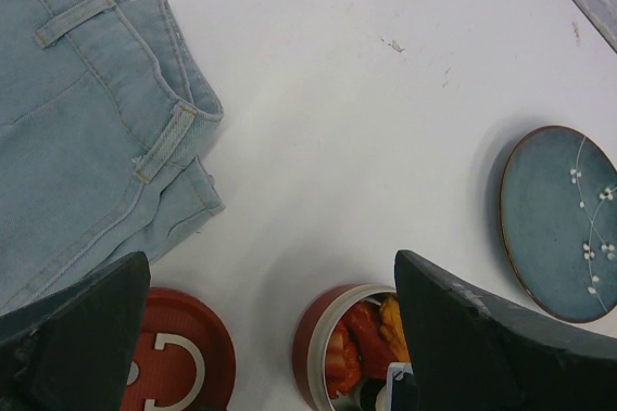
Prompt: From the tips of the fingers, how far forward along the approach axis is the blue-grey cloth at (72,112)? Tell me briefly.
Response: About 0.151 m along the axis.

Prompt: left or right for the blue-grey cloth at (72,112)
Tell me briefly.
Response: Left, as far as I can tell.

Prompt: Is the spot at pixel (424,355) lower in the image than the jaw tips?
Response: Yes.

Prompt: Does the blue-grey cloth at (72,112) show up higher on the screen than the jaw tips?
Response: Yes.

